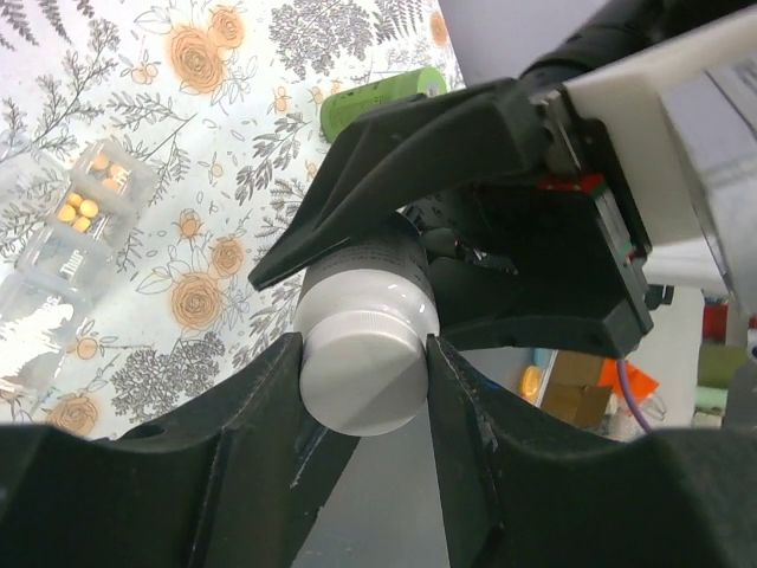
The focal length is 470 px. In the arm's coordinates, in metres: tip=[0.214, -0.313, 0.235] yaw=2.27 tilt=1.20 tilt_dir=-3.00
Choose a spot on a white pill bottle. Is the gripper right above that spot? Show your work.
White pill bottle: pixel (367, 316)
Spot straight below the gripper: (86, 323)
Offset right in the image ≈ -0.011 m, ignoring height (the point only appears right of the landing spot because of the viewpoint)
Offset up in the image ≈ 0.010 m
Image right, in the arm's axes = (cos(yaw), sin(yaw)) = (cos(2.27), sin(2.27)) = (-0.644, 0.765)
Image up, in the arm's axes = (-sin(yaw), cos(yaw)) = (-0.765, -0.644)
Move = offset right × image right + offset up × image up = -0.011 × (-0.644, 0.765) + 0.010 × (-0.765, -0.644) = (-0.001, -0.015) m
Goal = tip + move = (0.214, -0.313) + (-0.001, -0.015) = (0.213, -0.328) m
Distance to move = √((-0.001)² + (-0.015)²) = 0.015 m
Lined up (within 0.02 m)? 0.015 < 0.02, so yes
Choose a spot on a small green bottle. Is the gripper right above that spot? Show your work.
Small green bottle: pixel (343, 107)
Spot straight below the gripper: (86, 323)
Offset right in the image ≈ 0.188 m
Offset up in the image ≈ 0.185 m
Image right, in the arm's axes = (cos(yaw), sin(yaw)) = (cos(2.27), sin(2.27)) = (-0.644, 0.765)
Image up, in the arm's axes = (-sin(yaw), cos(yaw)) = (-0.765, -0.644)
Move = offset right × image right + offset up × image up = 0.188 × (-0.644, 0.765) + 0.185 × (-0.765, -0.644) = (-0.263, 0.025) m
Goal = tip + move = (0.214, -0.313) + (-0.263, 0.025) = (-0.049, -0.288) m
Distance to move = √((-0.263)² + 0.025²) = 0.264 m
Lined up (within 0.02 m)? 0.264 ≥ 0.02, so no
